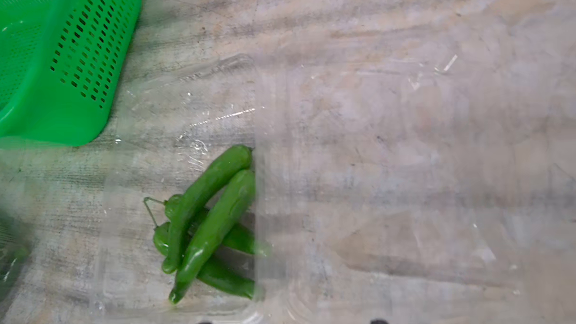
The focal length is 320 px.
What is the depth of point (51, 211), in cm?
34.2
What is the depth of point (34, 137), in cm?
29.3
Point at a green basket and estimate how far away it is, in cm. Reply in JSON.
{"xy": [9, 65], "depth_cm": 46.5}
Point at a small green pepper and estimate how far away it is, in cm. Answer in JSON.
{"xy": [232, 205], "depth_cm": 22.7}
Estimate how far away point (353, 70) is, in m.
0.260
